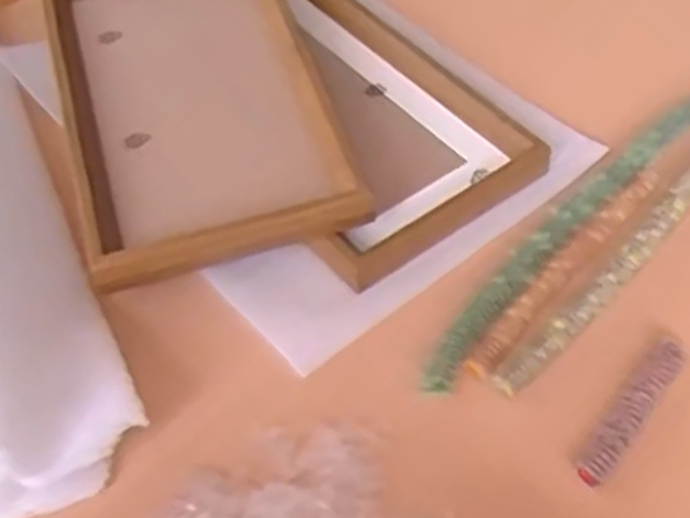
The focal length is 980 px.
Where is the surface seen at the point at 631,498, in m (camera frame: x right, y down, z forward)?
(0.137, 0.115, 0.458)

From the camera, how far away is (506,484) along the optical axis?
1.522 feet

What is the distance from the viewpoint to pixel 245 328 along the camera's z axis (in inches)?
20.54

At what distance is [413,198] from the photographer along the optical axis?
565 mm

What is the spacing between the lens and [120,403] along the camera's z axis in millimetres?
472

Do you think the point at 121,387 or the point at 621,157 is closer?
the point at 121,387

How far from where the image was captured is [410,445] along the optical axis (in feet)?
1.58

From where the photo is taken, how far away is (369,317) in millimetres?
530

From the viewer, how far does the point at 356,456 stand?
0.47 m

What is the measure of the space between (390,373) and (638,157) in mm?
208

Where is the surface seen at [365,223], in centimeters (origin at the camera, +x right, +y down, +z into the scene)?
(1.2, -2.0, 55.3)

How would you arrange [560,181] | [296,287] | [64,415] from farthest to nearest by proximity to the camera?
[560,181] → [296,287] → [64,415]

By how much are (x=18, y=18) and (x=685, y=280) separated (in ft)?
1.59

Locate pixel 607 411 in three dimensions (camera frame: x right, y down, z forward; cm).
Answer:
(13.0, 7.6, 47.5)

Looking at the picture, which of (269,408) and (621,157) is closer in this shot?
(269,408)

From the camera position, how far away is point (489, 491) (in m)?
0.46

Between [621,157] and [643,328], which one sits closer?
[643,328]

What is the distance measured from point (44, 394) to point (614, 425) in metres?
0.27

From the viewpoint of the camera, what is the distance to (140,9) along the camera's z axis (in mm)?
659

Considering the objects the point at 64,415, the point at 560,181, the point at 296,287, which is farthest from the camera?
the point at 560,181

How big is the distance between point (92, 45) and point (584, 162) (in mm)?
317

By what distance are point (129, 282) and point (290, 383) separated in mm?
98

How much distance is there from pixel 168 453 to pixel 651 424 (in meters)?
0.23
